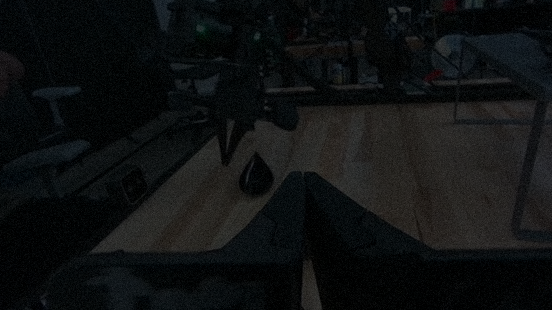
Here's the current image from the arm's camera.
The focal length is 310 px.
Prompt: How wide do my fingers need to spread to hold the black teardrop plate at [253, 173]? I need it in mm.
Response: About 46 mm, judging by the image.

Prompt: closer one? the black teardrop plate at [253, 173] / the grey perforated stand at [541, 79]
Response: The grey perforated stand is closest.

